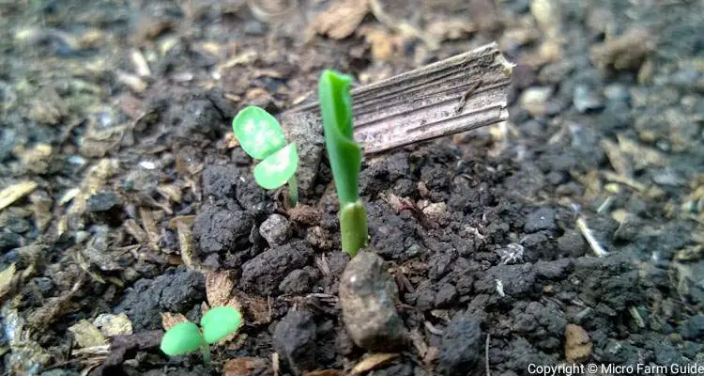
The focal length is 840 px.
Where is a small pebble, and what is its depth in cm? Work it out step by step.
Position in the image: (371, 304)
Edges: (359, 253), (382, 351)
Size in pixels = √((382 - 359)² + (351 - 253)²) = 101 px
Actual size ≈ 1.5 cm
Depth = focal length × actual size / size in pixels = 840 × 1.5 / 101 = 12.5 cm
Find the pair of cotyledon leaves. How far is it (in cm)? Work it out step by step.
Position in the image: (266, 147)
Edges: (245, 108), (285, 182)
Size in pixels = √((285 - 245)² + (182 - 108)²) = 84 px
Actual size ≈ 1.4 cm
Depth = focal length × actual size / size in pixels = 840 × 1.4 / 84 = 14.0 cm
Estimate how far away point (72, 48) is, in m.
0.199
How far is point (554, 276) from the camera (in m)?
0.141
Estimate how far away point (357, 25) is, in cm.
19.8
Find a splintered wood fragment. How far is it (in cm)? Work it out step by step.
Position in the image: (424, 101)
Edges: (289, 130), (509, 81)
Size in pixels = √((509 - 289)² + (130 - 81)²) = 225 px
Actual size ≈ 4.1 cm
Depth = focal length × actual size / size in pixels = 840 × 4.1 / 225 = 15.3 cm
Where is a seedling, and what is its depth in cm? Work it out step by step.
Position in the image: (343, 158)
Edges: (328, 70), (356, 254)
Size in pixels = √((356 - 328)² + (254 - 70)²) = 186 px
Actual size ≈ 2.7 cm
Depth = focal length × actual size / size in pixels = 840 × 2.7 / 186 = 12.2 cm
